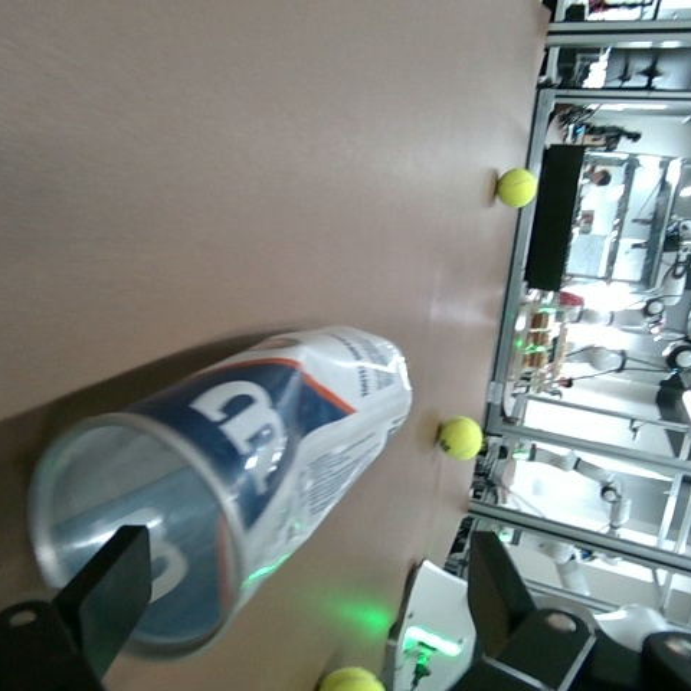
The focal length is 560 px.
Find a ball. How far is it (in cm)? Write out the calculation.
Pixel: (518, 183)
Endpoints: (504, 175), (529, 201)
Size in pixels = sqrt((529 - 504)**2 + (201 - 175)**2) = 36 px
Actual size ~ 6.4 cm
Distance from the camera = focal length * actual size / size in pixels = 560 * 6.4 / 36 = 99.6 cm
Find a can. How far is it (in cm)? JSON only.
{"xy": [231, 461], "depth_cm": 17.8}
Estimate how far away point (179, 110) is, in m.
0.203
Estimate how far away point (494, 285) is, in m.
1.229
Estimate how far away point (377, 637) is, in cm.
70.0
